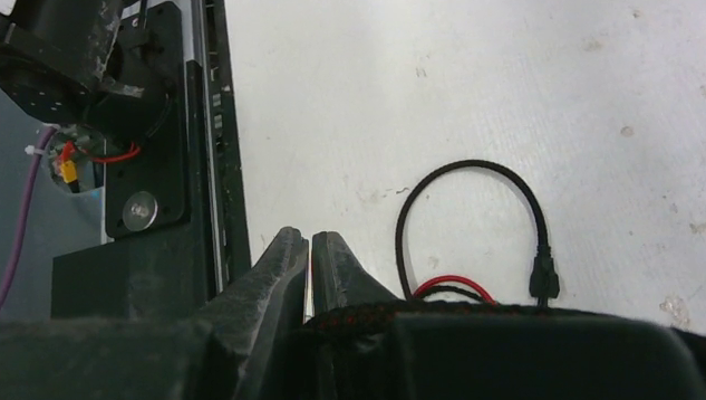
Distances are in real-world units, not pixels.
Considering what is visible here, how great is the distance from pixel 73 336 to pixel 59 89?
28.7 cm

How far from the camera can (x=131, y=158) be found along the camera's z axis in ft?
1.18

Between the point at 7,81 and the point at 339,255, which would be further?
the point at 7,81

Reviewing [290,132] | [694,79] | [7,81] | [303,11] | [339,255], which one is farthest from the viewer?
[303,11]

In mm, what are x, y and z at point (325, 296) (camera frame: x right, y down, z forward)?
(-6, 19, 97)

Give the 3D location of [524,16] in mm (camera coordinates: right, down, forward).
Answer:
(112, -120, 319)

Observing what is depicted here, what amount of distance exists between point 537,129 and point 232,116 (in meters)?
0.21

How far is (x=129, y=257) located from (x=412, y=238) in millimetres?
204

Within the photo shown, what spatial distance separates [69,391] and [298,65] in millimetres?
346

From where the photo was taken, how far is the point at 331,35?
14.00 inches

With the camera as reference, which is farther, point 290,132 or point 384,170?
point 290,132

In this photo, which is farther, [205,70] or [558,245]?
[205,70]

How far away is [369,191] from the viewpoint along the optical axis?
314mm

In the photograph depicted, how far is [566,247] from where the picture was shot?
274 mm

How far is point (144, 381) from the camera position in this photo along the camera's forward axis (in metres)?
0.03

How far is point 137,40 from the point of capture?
1.258 feet

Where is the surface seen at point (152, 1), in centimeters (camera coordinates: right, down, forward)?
(-17.9, -17.7, 41.3)

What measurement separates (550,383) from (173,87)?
381mm

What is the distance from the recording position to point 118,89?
310 mm

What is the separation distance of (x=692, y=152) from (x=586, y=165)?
0.05 m

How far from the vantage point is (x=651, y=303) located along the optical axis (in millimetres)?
256

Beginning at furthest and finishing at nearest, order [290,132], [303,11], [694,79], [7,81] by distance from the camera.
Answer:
[303,11], [290,132], [694,79], [7,81]

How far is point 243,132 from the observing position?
0.35 meters
